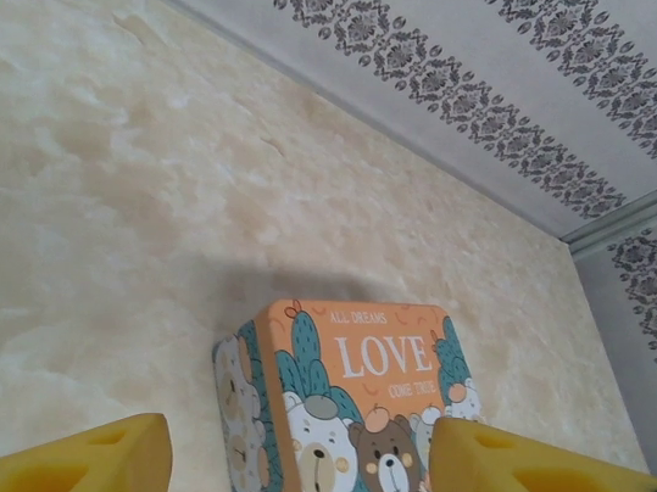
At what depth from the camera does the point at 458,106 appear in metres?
0.641

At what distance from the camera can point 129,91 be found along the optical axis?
37.4cm

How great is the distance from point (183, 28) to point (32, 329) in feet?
1.070

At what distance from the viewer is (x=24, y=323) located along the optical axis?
0.248 m

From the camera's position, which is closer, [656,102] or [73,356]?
[73,356]

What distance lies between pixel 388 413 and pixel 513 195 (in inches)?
23.41

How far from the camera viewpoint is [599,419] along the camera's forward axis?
2.032ft

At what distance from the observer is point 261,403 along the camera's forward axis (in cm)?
26.2

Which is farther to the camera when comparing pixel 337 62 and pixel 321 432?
pixel 337 62

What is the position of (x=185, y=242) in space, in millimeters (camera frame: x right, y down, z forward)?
(-103, -2, 340)

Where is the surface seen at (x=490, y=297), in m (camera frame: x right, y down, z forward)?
(0.194, 0.063, 0.588)

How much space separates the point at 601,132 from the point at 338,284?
497mm

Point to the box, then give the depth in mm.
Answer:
(341,408), 267 mm

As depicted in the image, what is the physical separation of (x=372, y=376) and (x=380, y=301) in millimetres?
162

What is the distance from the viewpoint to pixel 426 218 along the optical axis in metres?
0.576

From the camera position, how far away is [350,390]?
0.278m

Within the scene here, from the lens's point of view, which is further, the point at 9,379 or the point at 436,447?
the point at 9,379

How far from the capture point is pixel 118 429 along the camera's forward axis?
8.0cm
